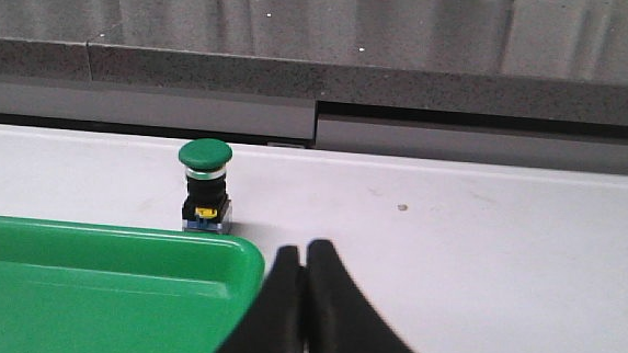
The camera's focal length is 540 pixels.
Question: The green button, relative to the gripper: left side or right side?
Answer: Left.

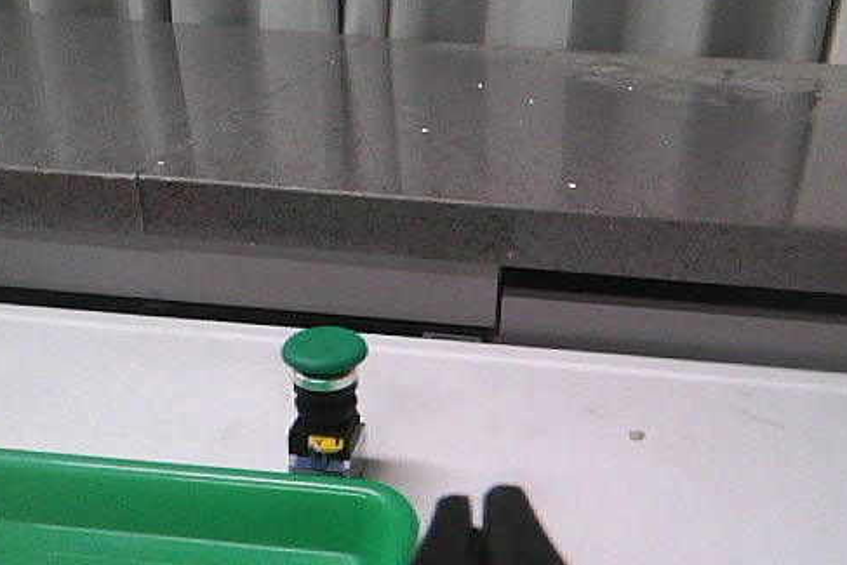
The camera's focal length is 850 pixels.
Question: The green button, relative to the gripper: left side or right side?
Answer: Left.

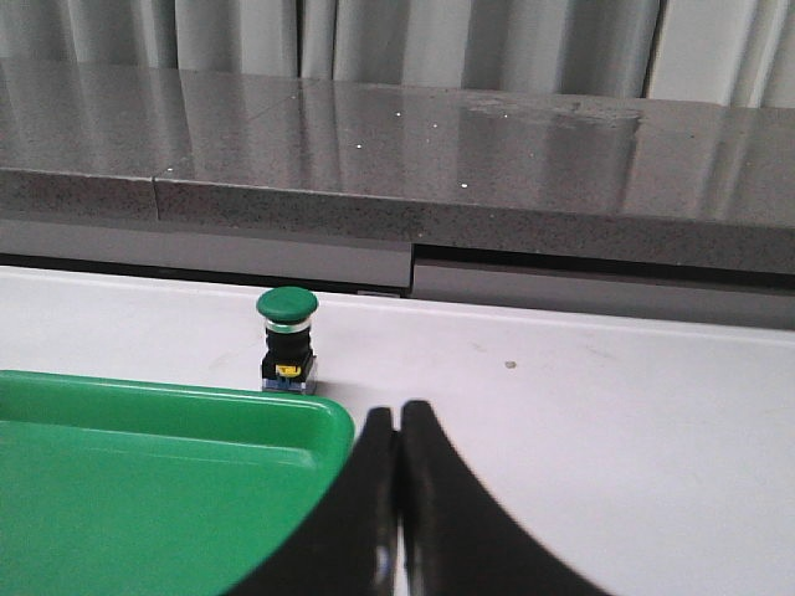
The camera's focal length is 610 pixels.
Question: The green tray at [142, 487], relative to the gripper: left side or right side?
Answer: Left.

